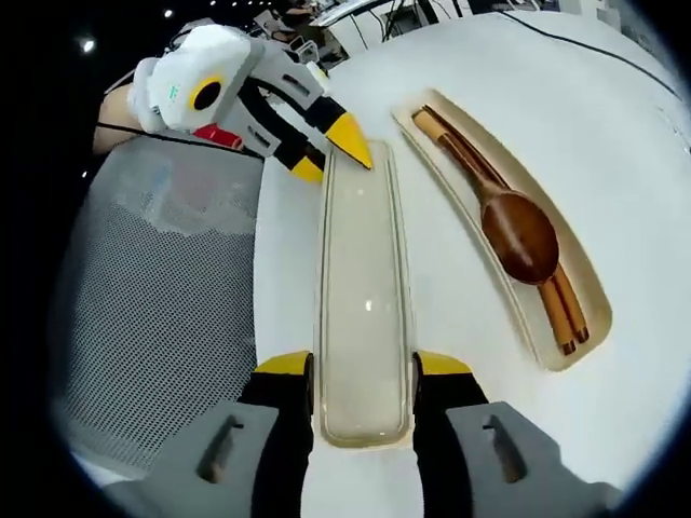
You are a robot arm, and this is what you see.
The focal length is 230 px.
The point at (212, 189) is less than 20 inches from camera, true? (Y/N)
Y.
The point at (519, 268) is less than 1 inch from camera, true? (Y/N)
N.
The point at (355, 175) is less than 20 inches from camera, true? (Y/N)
Y.
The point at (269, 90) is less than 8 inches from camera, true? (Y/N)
Y.
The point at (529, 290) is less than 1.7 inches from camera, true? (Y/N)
N.
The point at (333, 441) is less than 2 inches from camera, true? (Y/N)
N.
